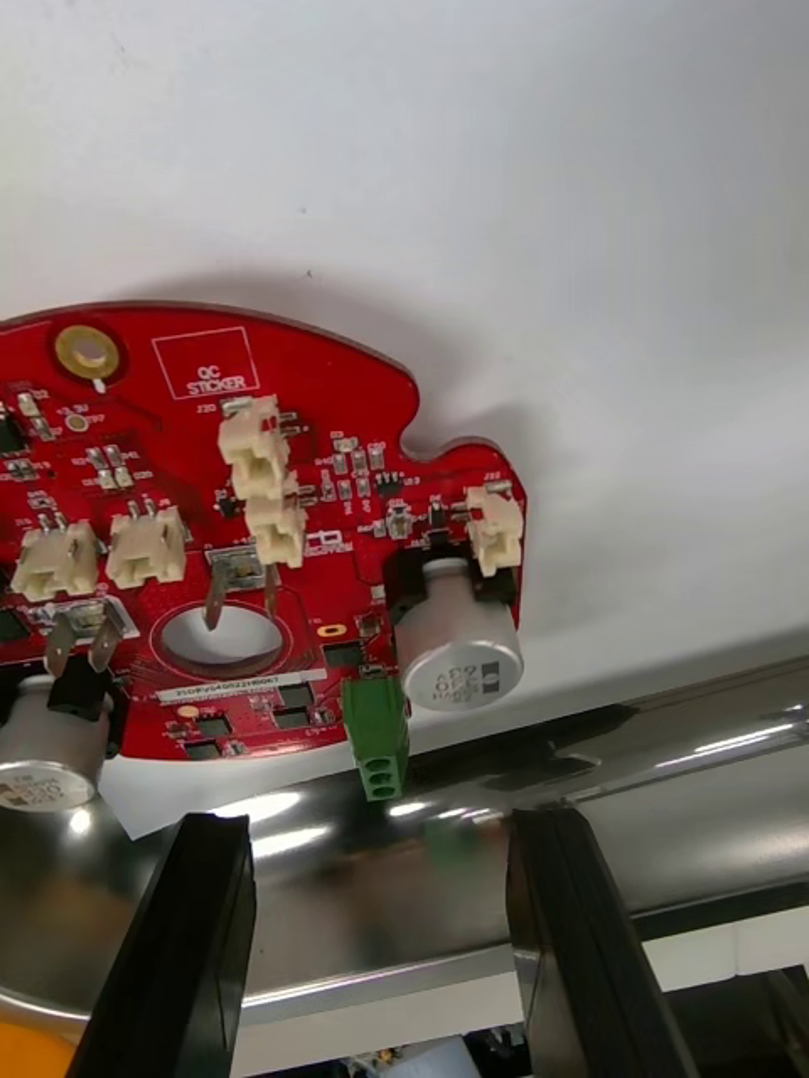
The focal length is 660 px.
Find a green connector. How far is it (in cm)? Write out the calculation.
Position in the image: (375, 720)
Endpoints: (370, 679), (385, 798)
Size in the image = √((385 − 370)² + (798 − 679)²) = 120 px
Physical size ≈ 2.1 cm
Distance = focal length × physical size / size in the image = 660 × 2.1 / 120 = 11.6 cm
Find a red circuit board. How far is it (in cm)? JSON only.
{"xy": [164, 406], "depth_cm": 7.1}
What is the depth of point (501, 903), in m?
0.119
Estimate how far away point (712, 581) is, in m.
0.111
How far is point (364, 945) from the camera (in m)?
0.120
